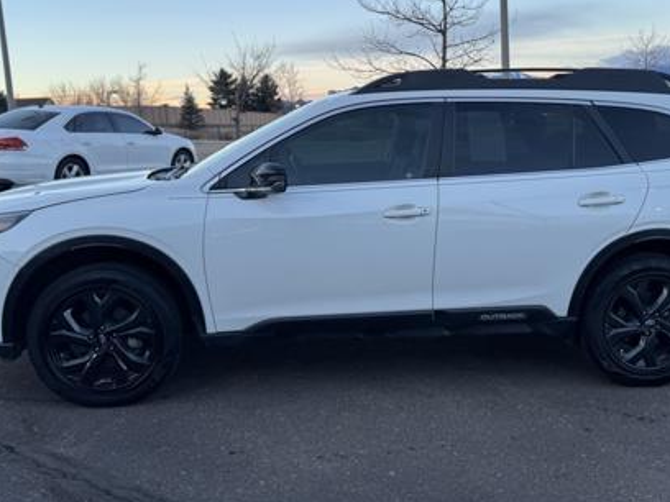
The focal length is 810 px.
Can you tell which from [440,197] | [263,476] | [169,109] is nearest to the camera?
[263,476]

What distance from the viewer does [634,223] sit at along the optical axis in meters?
4.50

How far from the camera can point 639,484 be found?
3.49 m

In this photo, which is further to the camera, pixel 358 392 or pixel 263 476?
pixel 358 392

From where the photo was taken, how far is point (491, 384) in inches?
187

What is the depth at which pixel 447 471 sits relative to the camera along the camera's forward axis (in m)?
3.67

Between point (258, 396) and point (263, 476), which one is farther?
point (258, 396)

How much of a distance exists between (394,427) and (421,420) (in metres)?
0.16

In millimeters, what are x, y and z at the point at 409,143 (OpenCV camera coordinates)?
(422, -607, 4543)

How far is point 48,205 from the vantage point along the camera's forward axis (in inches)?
174

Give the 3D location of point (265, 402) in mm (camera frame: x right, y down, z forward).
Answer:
(-385, 845, 4574)

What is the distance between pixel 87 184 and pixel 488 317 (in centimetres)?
244

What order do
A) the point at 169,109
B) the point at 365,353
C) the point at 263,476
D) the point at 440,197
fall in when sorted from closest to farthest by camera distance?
the point at 263,476 → the point at 440,197 → the point at 365,353 → the point at 169,109

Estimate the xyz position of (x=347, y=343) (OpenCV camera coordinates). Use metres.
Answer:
(0.09, 0.64, 5.62)

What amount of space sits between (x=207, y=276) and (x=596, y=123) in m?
2.39

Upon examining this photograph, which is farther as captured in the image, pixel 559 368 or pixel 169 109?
pixel 169 109

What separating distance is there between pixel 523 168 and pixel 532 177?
8cm

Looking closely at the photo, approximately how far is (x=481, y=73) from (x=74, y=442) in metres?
2.99

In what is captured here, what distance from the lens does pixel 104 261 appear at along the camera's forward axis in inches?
177

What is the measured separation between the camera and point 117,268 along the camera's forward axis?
4435mm

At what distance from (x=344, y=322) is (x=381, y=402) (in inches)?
19.6

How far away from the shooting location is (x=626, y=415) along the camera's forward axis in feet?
14.0

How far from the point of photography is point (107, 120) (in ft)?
43.8
